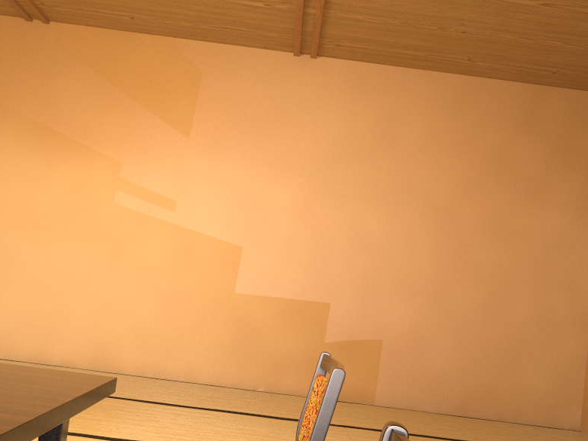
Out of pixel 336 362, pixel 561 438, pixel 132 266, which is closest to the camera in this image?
pixel 336 362

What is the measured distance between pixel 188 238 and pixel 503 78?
103 inches

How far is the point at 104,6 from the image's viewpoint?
4.63 metres

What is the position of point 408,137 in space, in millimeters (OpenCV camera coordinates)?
(852, -612, 4993)

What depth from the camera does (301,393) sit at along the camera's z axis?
15.6 ft

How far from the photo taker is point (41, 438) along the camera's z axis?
2.02m

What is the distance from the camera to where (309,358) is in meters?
4.79

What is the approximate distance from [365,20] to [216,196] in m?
1.60

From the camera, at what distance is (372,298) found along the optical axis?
4.85 meters

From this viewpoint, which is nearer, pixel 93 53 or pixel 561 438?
pixel 561 438

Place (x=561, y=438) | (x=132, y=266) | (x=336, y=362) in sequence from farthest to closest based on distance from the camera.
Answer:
(x=132, y=266)
(x=561, y=438)
(x=336, y=362)

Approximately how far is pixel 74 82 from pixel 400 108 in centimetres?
242

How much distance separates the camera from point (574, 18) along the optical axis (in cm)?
394

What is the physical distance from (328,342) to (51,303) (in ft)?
6.63

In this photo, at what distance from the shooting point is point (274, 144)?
4966mm

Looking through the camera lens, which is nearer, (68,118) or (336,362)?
(336,362)

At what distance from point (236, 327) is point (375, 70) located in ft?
7.10

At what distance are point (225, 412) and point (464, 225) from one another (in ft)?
7.49

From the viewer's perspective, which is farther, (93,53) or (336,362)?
(93,53)

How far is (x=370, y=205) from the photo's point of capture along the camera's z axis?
493cm

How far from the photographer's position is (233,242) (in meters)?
4.88

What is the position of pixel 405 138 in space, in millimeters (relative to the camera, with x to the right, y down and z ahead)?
(829, -606, 4989)

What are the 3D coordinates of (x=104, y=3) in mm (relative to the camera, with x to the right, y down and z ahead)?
(-1276, -1458, 4580)
